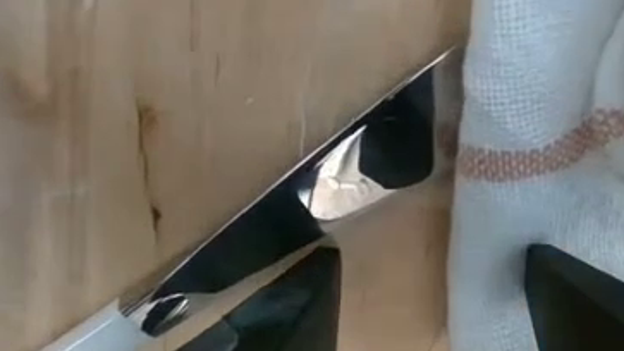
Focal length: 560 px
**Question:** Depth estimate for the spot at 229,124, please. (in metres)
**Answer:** 0.086 m.

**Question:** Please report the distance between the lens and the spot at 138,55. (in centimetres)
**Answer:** 7.9 cm.

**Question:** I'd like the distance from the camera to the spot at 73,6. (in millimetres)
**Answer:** 75 mm.

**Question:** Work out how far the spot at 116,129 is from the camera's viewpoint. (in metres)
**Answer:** 0.084 m.

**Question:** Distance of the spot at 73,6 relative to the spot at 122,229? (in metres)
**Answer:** 0.034 m.

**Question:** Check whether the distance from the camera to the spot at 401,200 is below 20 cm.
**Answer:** Yes.

